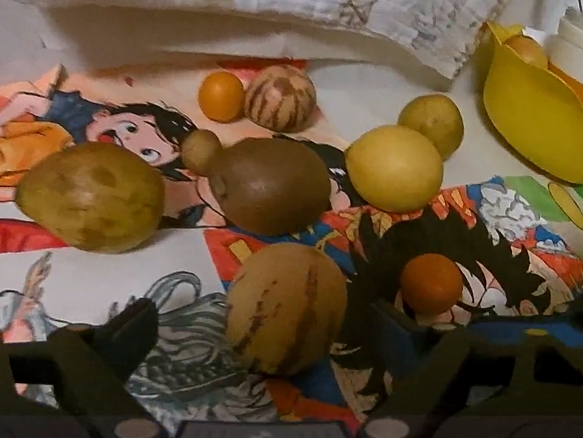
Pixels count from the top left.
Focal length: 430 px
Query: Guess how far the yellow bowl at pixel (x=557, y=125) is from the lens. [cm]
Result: 31.5 cm.
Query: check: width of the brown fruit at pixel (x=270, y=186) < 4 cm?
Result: Nope.
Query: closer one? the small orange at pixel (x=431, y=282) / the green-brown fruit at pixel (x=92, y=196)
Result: The green-brown fruit.
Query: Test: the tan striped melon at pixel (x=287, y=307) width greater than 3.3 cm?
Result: Yep.
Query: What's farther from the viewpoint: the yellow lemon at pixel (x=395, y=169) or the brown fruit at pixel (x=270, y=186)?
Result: The yellow lemon.
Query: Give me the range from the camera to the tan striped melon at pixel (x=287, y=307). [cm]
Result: 15.1 cm.
